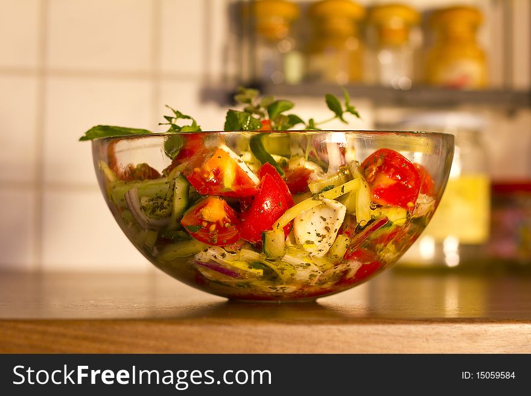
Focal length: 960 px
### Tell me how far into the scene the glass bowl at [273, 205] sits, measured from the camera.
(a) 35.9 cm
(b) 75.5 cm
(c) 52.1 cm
(c) 52.1 cm

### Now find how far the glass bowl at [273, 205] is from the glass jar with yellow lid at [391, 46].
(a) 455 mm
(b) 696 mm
(a) 455 mm

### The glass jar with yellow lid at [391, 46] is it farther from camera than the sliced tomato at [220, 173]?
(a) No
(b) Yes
(b) Yes

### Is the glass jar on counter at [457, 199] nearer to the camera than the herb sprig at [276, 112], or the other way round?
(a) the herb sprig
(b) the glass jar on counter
(a) the herb sprig

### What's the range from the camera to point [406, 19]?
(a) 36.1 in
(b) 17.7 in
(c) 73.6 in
(a) 36.1 in

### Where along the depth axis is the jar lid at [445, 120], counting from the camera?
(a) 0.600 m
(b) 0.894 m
(b) 0.894 m

